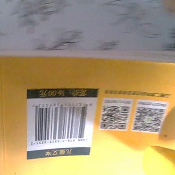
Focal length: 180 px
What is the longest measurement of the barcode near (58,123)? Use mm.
26 mm
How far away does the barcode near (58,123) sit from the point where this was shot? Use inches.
3.7 in
